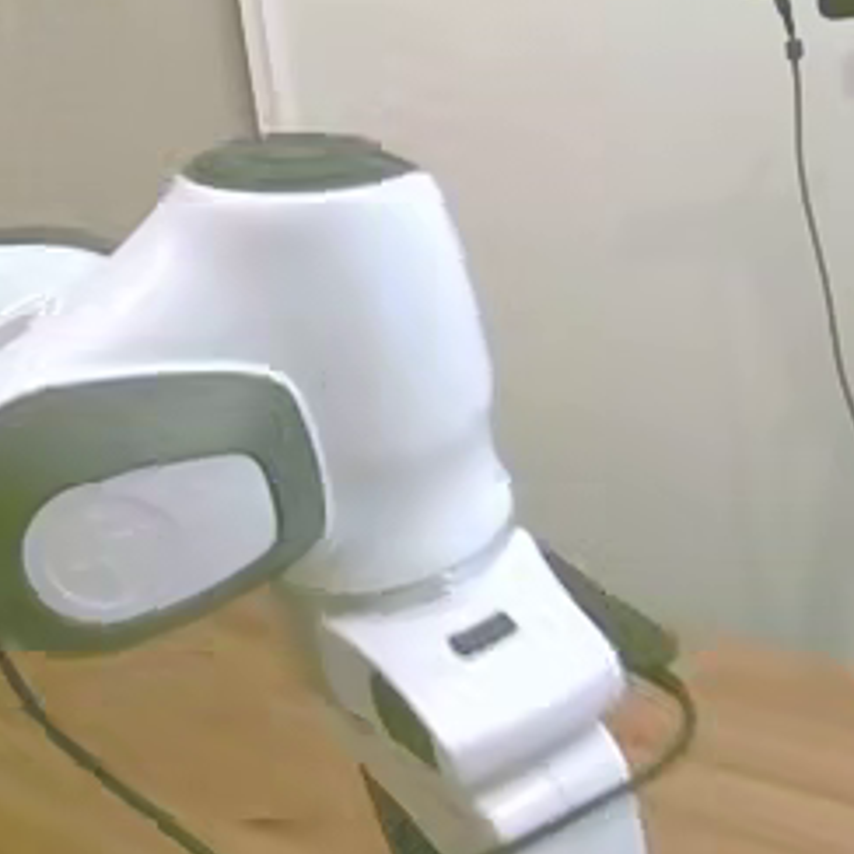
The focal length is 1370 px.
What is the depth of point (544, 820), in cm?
41.7
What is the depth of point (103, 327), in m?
0.39
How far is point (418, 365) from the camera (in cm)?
41.2
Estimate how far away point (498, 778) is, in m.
0.42
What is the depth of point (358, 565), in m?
0.43
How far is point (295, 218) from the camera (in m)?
0.39
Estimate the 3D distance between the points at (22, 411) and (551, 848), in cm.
20.6
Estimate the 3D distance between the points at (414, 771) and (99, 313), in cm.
21.0
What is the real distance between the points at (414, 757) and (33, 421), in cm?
19.8
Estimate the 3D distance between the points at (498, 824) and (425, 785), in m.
0.07
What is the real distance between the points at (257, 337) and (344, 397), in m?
0.03
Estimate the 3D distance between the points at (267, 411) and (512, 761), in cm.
13.3
